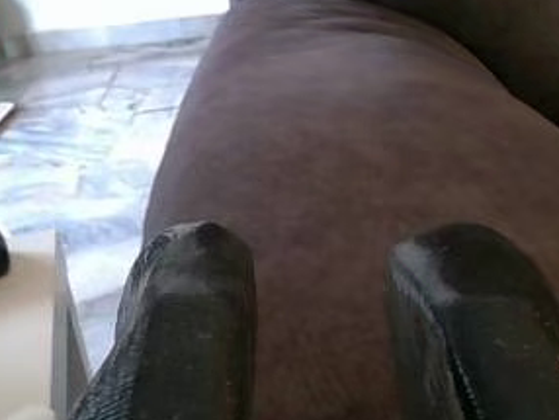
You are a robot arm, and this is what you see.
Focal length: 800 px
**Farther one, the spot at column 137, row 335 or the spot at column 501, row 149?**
The spot at column 501, row 149.

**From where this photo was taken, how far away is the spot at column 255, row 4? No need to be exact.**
0.73 m.

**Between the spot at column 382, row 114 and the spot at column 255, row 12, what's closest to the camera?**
The spot at column 382, row 114.

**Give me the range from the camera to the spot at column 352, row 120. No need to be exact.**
0.37 m.

